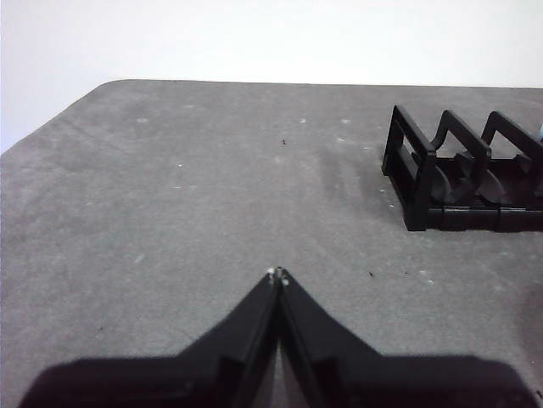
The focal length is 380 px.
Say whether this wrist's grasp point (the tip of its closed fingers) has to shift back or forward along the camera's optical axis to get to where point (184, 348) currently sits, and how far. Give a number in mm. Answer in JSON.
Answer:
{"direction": "forward", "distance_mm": 109}

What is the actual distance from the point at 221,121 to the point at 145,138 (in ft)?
0.369

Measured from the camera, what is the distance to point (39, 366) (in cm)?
23.0

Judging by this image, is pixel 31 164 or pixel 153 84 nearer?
pixel 31 164

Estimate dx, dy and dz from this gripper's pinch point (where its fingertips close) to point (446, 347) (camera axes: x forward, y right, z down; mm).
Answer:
(116, 108, 65)

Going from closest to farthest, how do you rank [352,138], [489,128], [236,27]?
[489,128], [352,138], [236,27]

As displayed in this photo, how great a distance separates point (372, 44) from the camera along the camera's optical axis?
0.711 metres

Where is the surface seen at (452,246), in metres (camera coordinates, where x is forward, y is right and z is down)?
(0.336, 0.152, 0.036)

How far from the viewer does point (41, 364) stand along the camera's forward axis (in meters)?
0.231

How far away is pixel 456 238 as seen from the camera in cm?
34.5

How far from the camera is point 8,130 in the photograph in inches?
30.68

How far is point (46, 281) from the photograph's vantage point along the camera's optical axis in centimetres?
28.9

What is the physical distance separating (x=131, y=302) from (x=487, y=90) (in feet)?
2.364

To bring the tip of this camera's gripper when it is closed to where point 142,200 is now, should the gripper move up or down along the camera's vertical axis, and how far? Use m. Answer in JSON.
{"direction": "up", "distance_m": 0.031}

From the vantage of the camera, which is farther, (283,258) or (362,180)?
(362,180)

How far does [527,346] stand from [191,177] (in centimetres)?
33.5

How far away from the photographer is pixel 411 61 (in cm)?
72.6

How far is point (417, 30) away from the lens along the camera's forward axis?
69.7 centimetres

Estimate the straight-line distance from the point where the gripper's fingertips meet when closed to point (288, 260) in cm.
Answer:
18.4

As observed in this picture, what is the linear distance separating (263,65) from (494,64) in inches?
17.00

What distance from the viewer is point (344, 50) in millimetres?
717

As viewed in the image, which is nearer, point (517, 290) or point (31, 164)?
point (517, 290)

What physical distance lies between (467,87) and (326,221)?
0.540 meters

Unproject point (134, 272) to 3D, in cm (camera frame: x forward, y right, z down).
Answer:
(29.9, -11.1, 5.2)

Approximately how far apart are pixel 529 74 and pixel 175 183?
70.3 centimetres

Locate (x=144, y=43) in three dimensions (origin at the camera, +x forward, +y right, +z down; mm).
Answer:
(712, -245, -295)

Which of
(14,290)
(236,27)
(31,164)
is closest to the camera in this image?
(14,290)
